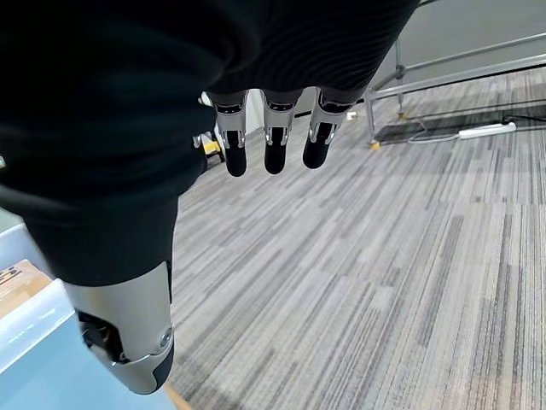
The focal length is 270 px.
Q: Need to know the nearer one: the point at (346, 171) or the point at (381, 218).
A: It's the point at (381, 218).
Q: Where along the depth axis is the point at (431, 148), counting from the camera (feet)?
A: The depth is 5ft.
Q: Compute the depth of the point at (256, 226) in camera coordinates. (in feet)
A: About 5ft from the camera.
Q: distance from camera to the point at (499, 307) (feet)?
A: Roughly 2ft from the viewpoint.
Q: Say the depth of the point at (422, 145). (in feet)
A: Looks like 5ft.
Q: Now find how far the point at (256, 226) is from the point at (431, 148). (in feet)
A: It comes to 4ft.
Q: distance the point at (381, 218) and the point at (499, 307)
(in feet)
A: ~2ft
